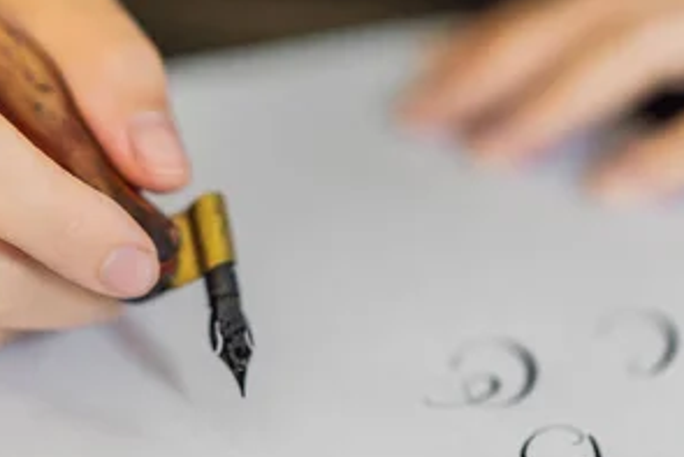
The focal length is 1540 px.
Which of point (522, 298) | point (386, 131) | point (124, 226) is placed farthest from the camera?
point (386, 131)

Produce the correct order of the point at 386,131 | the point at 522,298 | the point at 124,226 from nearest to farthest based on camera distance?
the point at 124,226, the point at 522,298, the point at 386,131

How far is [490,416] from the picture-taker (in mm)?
381

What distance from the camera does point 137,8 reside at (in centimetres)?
66

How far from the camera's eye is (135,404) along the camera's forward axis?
0.39 m

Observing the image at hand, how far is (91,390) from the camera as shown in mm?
395

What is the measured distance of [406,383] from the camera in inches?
15.5

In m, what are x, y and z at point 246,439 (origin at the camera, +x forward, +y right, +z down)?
(0.37, -0.02, 0.05)

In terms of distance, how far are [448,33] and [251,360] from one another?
26cm

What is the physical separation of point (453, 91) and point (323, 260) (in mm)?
120

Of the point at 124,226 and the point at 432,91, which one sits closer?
the point at 124,226

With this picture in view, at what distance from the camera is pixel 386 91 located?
58 cm

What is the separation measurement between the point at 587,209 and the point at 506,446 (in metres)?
0.14

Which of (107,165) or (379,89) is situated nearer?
(107,165)

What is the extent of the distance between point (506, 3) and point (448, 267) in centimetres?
22

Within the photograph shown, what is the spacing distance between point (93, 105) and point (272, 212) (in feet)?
0.35

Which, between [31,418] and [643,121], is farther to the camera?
[643,121]

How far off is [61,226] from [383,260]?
13cm

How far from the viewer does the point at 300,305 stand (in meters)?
0.43

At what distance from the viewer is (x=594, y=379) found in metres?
0.40

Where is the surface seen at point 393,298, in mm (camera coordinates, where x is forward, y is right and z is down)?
(436, 14, 20)

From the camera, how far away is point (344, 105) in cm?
56

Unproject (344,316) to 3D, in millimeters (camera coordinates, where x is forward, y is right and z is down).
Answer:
(427, 1, 24)
